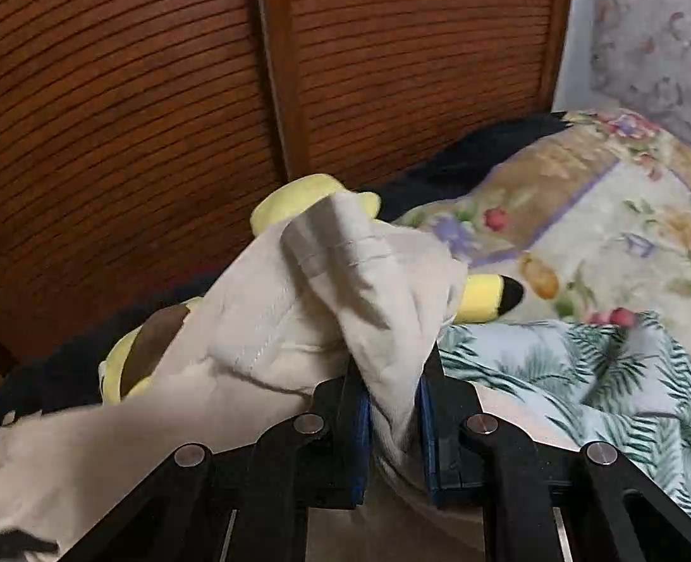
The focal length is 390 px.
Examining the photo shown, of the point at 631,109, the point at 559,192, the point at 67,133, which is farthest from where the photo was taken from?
the point at 631,109

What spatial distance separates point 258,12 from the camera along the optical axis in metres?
0.467

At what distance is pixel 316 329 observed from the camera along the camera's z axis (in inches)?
5.44

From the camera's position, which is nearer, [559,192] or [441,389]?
[441,389]

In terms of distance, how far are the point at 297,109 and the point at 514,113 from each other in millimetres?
600

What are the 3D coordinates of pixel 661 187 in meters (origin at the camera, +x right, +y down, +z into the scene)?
(0.757, -0.215, 0.695)

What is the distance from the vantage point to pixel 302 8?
0.480 metres

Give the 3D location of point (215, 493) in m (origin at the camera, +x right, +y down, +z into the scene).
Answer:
(-0.029, 0.046, 0.072)

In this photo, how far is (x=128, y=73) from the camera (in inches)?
17.31

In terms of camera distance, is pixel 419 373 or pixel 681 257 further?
pixel 681 257

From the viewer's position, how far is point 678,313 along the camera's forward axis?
0.503 metres

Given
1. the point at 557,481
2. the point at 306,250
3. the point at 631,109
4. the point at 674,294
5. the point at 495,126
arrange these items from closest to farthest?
the point at 557,481, the point at 306,250, the point at 674,294, the point at 495,126, the point at 631,109

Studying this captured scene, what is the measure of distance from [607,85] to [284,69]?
5.028ft

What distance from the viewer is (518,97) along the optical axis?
2.752ft

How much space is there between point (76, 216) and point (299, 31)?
0.459m

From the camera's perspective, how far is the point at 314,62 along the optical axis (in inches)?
21.74

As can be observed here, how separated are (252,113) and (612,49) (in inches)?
61.51

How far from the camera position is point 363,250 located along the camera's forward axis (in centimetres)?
11.4

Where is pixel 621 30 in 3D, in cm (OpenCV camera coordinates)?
(111.9, -102.9, 106.5)

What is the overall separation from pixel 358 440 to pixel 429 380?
27 millimetres

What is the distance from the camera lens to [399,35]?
58.4 centimetres

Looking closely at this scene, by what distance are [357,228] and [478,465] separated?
0.243 ft

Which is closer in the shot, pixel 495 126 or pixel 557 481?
pixel 557 481
